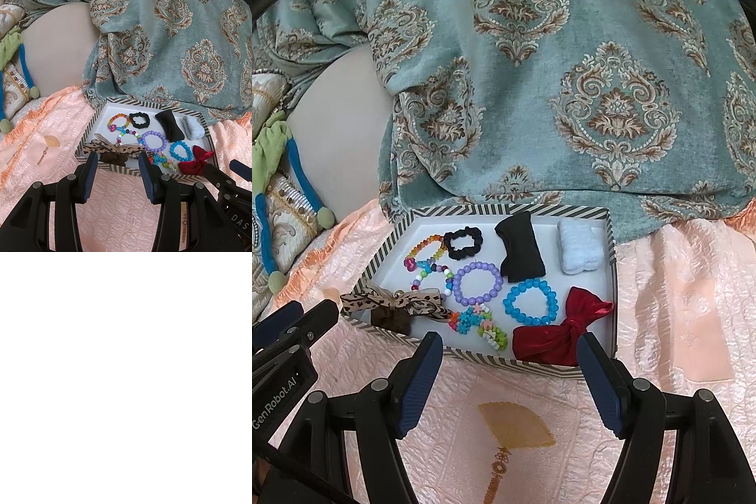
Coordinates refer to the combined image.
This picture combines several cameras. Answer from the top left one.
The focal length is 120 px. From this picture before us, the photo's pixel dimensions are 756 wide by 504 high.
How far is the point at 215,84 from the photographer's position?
14.07 inches

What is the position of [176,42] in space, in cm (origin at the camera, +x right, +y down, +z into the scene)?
(19.3, -30.8, 33.4)

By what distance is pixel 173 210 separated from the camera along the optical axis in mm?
49

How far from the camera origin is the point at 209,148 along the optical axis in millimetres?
265

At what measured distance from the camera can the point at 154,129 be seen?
336 mm

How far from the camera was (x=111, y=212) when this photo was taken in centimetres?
17.4

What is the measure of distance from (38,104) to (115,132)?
45.4cm

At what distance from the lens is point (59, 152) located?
27.2 centimetres

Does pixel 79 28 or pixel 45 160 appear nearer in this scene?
pixel 45 160

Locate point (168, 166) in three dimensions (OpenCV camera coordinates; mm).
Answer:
(96, 89, 246)

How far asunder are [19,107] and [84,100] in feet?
1.301

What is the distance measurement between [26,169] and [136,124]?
331mm

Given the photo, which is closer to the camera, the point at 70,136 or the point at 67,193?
the point at 67,193

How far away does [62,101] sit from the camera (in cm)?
42.0

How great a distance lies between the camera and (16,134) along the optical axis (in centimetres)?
28.9

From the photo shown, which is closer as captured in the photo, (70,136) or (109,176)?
(109,176)

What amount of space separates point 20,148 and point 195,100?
24.47 inches
